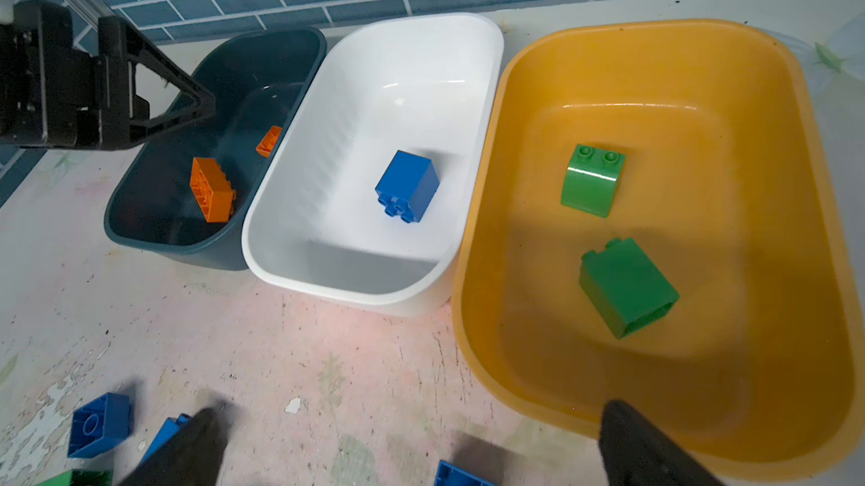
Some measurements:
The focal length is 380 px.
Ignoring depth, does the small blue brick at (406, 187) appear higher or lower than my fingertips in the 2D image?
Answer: In the 2D image, the small blue brick at (406, 187) appears higher than the fingertips.
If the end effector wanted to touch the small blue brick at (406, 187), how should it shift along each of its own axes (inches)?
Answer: In the end effector's own frame, reaching the small blue brick at (406, 187) takes a move of 0.1 in right, 1.4 in down and 8.1 in forward.
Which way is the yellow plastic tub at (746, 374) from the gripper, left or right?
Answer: The yellow plastic tub at (746, 374)? right.
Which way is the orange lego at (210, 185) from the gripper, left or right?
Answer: The orange lego at (210, 185)? left.
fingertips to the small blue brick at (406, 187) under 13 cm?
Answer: No.
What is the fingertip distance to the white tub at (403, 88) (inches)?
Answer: Approximately 13.3 in.
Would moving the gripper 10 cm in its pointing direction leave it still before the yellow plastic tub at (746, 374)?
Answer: No.
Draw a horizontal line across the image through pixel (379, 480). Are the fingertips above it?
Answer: Yes.
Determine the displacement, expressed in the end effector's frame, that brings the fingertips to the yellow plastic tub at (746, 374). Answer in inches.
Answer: Move the gripper 7.2 in right, 3.2 in down and 3.2 in forward.
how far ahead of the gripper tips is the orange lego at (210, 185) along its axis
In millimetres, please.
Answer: The orange lego at (210, 185) is 282 mm ahead.
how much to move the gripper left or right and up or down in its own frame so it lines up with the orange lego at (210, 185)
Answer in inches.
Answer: In the gripper's frame, pointing the fingers straight at the orange lego at (210, 185) calls for a shift of 7.4 in left and 2.6 in down.
